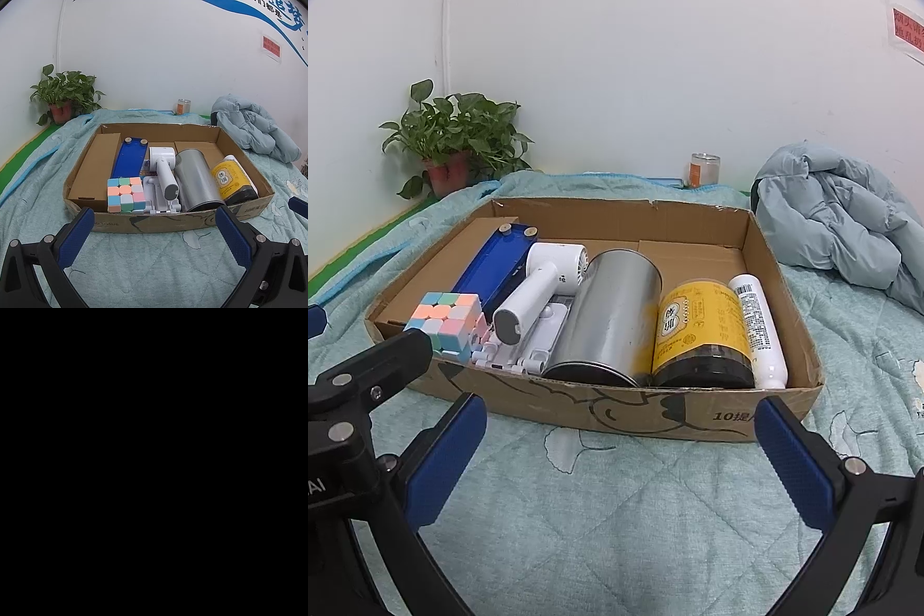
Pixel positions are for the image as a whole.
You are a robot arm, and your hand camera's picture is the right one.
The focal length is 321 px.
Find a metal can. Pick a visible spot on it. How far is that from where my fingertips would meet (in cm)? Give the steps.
Where the fingertips would meet: pixel (619, 387), depth ≈ 12.9 cm
Metal can: pixel (610, 313), depth ≈ 26.4 cm
Forward = object depth - fingertip depth = 26.4 - 12.9 = 13.5 cm
Right of the fingertips ≈ -0.7 cm
Down from the fingertips ≈ -2.5 cm
Distance = sqrt(forward^2 + right^2 + down^2) = sqrt(13.5^2 + (-0.7)^2 + (-2.5)^2) = 13.7 cm
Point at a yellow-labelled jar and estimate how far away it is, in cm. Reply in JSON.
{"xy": [699, 331], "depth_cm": 23.9}
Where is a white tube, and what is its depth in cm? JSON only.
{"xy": [759, 328], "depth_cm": 29.5}
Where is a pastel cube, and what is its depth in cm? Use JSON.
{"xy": [443, 314], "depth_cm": 24.8}
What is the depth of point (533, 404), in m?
0.250
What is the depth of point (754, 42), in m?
0.643
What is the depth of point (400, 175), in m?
0.788
